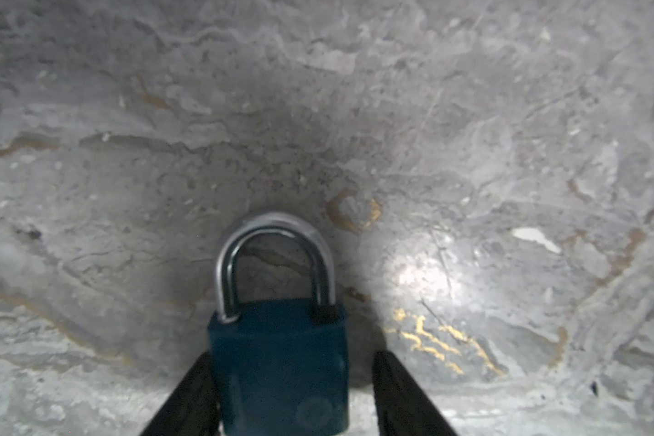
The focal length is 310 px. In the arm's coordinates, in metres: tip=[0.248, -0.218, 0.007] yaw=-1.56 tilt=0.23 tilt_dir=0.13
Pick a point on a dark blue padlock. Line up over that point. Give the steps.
Dark blue padlock: at (279, 369)
Where the gripper would land: (295, 376)
Gap right in the picture: about -0.004 m
Gap up in the picture: about 0.012 m
Picture right, in the arm's axes = (cos(yaw), sin(yaw)) = (cos(-1.56), sin(-1.56)) = (0.011, -1.000)
Picture up, in the arm's axes = (-sin(yaw), cos(yaw)) = (1.000, 0.011)
Move = gap right * picture right + gap up * picture up = -0.004 * (0.011, -1.000) + 0.012 * (1.000, 0.011) = (0.012, 0.004) m
New position = tip + move = (0.248, -0.218) + (0.012, 0.004) = (0.260, -0.214) m
Distance to move = sqrt(0.012^2 + 0.004^2) = 0.013 m
Lined up already (within 0.02 m)? 0.013 < 0.02, so yes
